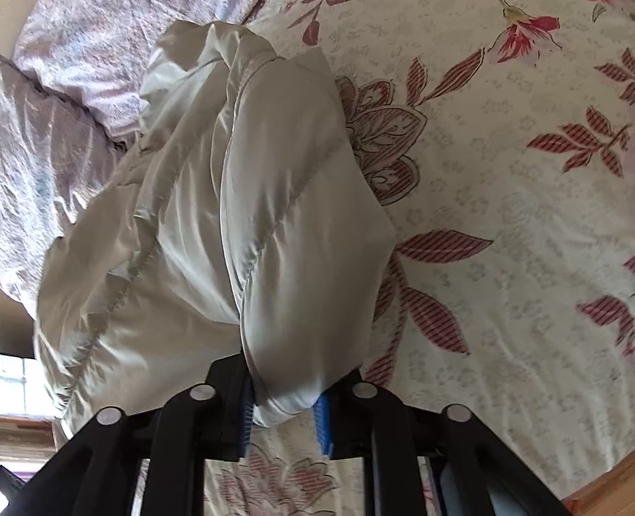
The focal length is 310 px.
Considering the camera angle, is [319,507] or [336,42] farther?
[336,42]

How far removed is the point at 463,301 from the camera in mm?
114

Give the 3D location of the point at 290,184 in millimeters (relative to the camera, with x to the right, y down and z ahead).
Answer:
(-8, -22, 89)

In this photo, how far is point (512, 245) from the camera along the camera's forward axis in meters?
0.105

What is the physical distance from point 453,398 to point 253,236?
99 millimetres

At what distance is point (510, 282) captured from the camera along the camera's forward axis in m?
0.103

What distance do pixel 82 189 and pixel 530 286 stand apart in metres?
0.538

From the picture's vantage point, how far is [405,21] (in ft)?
0.490

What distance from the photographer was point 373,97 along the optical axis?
157mm

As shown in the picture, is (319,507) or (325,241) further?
(319,507)

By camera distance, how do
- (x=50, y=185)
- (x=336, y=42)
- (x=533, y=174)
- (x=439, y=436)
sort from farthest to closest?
(x=50, y=185) > (x=336, y=42) > (x=533, y=174) > (x=439, y=436)

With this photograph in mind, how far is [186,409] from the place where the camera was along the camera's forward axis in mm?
67

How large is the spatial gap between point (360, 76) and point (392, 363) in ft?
0.527

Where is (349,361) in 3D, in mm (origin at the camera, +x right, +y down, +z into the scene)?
(10, 31, 90)

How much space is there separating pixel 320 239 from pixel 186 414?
59mm

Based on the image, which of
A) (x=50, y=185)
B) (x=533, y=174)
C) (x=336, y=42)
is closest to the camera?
(x=533, y=174)

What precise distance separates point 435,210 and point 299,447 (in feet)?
0.453

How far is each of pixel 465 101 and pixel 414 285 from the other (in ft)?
0.299

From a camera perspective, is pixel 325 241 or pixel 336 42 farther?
pixel 336 42

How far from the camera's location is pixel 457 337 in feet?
0.369

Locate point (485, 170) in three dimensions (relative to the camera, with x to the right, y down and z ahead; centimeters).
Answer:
(7.3, -3.7, 11.5)

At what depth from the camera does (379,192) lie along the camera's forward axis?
0.481 feet

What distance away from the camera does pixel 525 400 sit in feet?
0.292
